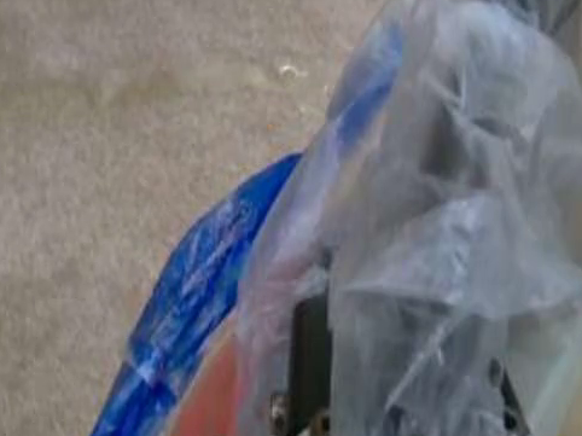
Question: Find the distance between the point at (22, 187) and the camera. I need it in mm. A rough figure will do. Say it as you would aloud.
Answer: five hundred twenty-one millimetres

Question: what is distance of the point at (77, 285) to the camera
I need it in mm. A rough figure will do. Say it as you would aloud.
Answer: four hundred seventy-nine millimetres

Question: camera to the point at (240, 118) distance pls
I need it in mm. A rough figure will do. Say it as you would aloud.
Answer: six hundred seventy millimetres

